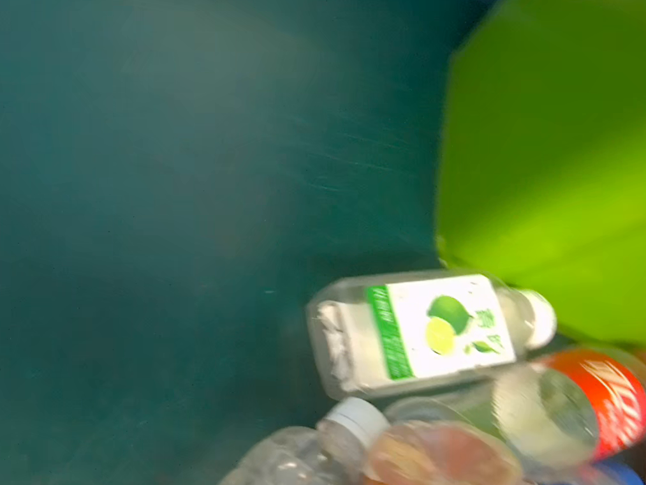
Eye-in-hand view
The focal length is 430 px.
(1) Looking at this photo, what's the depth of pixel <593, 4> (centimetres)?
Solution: 31.6 cm
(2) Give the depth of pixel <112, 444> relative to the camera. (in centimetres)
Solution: 19.2 cm
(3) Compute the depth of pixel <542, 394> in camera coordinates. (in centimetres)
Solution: 27.7 cm
